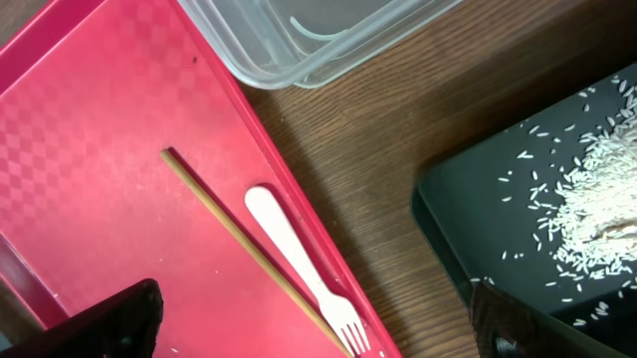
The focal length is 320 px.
How much more must the gripper move forward for its fingers to be level with the chopstick, in inches? -> The forward offset of the chopstick from the gripper's fingertips along the tool axis is 6.3 inches.
Relative to the hand, does the chopstick fall on the left or right? -> From the hand's current position, the chopstick is to the left.
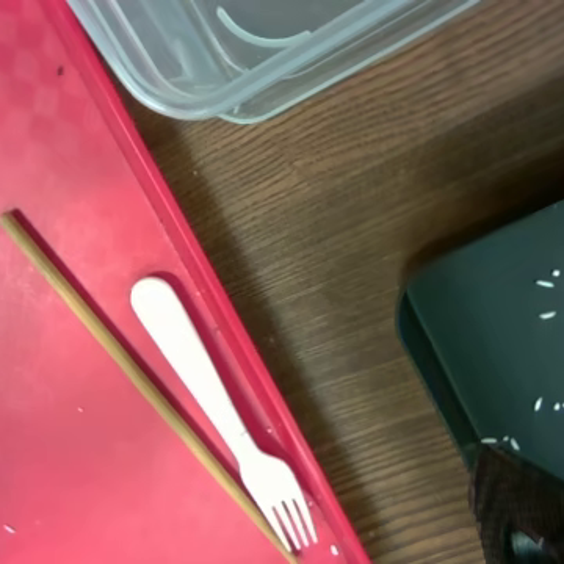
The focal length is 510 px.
How much more must the gripper move forward for its fingers to be level with the chopstick, in inches? -> The forward offset of the chopstick from the gripper's fingertips along the tool axis is 6.4 inches.
Relative to the hand, does the chopstick fall on the left or right? -> From the hand's current position, the chopstick is to the left.
